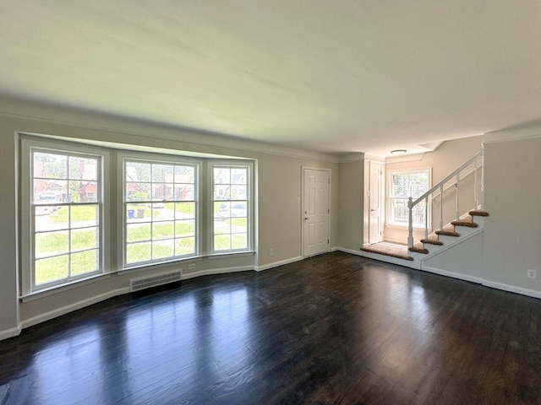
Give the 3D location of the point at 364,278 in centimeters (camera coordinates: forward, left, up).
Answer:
(405, -164, -132)

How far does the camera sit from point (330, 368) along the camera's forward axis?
1.95 metres

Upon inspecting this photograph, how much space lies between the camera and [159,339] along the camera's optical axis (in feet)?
7.71

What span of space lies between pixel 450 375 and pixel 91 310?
3.84m

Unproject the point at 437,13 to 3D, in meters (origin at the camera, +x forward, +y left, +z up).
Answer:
(1.18, -0.85, 0.96)

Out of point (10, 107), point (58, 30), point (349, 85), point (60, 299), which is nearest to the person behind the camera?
point (58, 30)

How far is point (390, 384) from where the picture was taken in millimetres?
1773

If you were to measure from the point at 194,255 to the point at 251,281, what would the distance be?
112cm

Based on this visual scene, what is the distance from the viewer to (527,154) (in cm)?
327

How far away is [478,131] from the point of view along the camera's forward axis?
3443 mm

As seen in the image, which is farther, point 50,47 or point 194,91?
point 194,91

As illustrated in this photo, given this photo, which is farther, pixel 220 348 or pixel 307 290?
pixel 307 290

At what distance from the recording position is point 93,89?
2.05 meters

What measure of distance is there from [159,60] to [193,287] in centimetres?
316

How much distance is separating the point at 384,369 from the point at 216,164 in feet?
12.0

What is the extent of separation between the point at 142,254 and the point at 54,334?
1352 mm

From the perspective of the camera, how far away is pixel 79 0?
1099 millimetres

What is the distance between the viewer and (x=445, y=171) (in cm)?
507

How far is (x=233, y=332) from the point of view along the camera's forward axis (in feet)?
8.12

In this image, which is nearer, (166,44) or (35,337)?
(166,44)

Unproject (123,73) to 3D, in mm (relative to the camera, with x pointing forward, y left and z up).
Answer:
(1779, 1123, 987)

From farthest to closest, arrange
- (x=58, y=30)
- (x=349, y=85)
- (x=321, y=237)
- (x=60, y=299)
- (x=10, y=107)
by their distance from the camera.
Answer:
1. (x=321, y=237)
2. (x=60, y=299)
3. (x=10, y=107)
4. (x=349, y=85)
5. (x=58, y=30)

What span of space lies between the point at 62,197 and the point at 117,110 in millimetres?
1315
